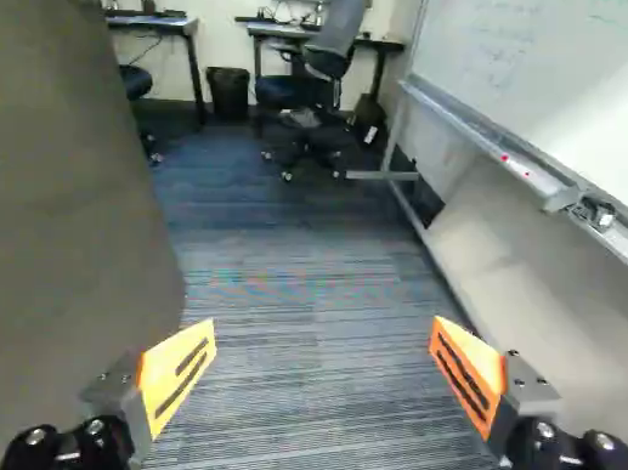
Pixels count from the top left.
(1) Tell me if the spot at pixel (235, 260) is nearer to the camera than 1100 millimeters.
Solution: nope
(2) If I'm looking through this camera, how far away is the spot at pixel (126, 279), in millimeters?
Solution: 736 millimeters
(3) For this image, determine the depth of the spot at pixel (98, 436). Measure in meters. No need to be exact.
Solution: 0.09 meters
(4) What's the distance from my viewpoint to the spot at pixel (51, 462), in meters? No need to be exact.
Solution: 0.09 meters
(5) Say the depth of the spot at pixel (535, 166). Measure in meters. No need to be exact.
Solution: 0.87 meters
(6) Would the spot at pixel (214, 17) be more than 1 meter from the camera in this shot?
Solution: yep
